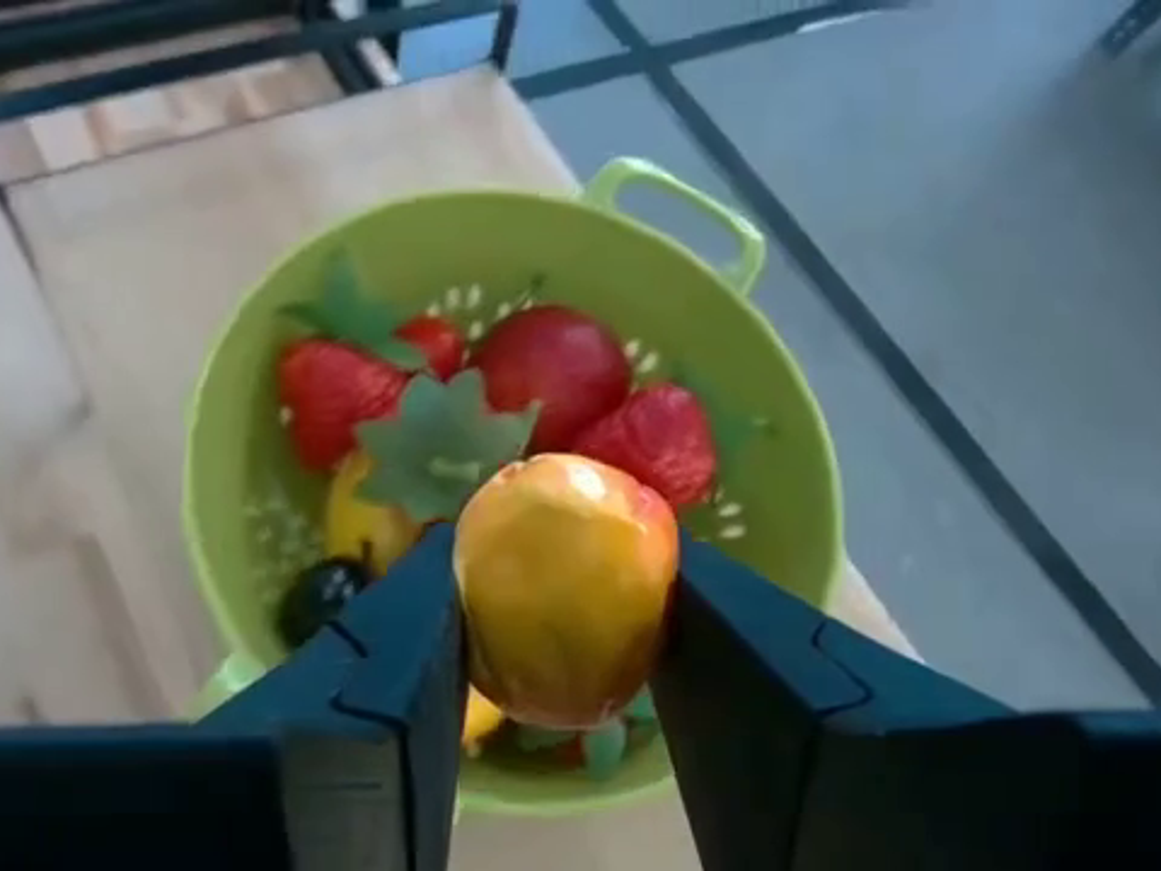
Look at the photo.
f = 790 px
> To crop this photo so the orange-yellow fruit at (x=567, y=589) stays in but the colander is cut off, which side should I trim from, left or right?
right
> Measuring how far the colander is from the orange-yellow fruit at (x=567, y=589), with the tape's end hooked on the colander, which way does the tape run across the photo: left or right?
left
